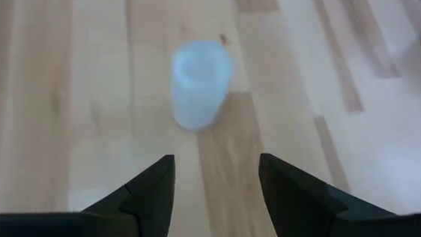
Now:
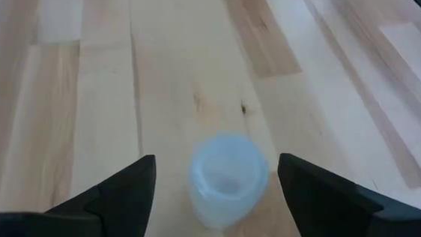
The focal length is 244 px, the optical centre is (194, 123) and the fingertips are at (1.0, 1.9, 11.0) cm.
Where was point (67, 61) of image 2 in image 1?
out of view
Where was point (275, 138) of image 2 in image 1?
[247, 65]
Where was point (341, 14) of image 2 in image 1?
out of view
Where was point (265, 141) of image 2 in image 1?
[238, 67]
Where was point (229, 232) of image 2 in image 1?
[201, 134]
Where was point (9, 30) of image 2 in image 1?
out of view
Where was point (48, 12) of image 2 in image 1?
out of view
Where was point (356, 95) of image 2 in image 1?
[322, 36]
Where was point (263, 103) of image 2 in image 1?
[240, 35]
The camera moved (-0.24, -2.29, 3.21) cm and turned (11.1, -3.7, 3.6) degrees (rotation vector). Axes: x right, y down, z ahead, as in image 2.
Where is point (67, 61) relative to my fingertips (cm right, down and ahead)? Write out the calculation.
In image 1: out of view, so can't triangulate
Estimated depth ≈ 22.1 cm
Right of the camera ≈ -11.7 cm
Down from the camera ≈ -5.6 cm
From the fingertips = (right, down, depth) - fingertips = (-11.7, -5.6, 22.1) - (1.0, 1.9, 11.0) = (-12.7, -7.5, 11.1) cm
Between the fingers? no
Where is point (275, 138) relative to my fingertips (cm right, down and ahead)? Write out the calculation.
In image 1: (247, 65)
Lens distortion: small
Corrected for the turn = (247, 65) rotated by (-11.1, 3.7, -3.6) degrees = (260, 109)
Parallax in y = 109 - 138 = -29 px
Pixels from centre = 109 - 123 = -14 px
Depth = (focal length * move down - pixels from centre * move ahead) / parallax = (244 * (-2.29) - (-14) * 3.21) / (-29) = (-558.76 - (-44.94)) / (-29) = -513.82 / (-29) = 17.7 cm
Right of the camera = (x - centre x) * depth / focal length = (275 - 194) * 17.7 / 244 = 5.9 cm
Down from the camera = (y - centre y) * depth / focal length = (138 - 123) * 17.7 / 244 = 1.1 cm
From the fingertips = (right, down, depth) - fingertips = (5.9, 1.1, 17.7) - (1.0, 1.9, 11.0) = (4.9, -0.8, 6.7) cm
Between the fingers? no
